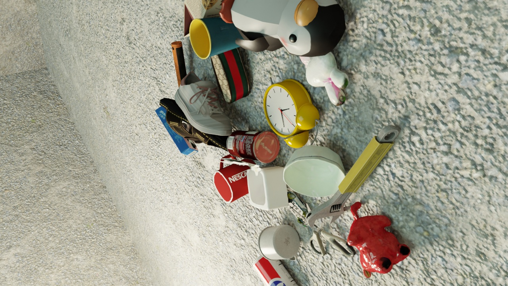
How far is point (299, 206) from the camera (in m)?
0.812
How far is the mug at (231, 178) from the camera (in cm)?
94.2
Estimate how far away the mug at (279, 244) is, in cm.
89.5
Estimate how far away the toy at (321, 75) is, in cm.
62.5
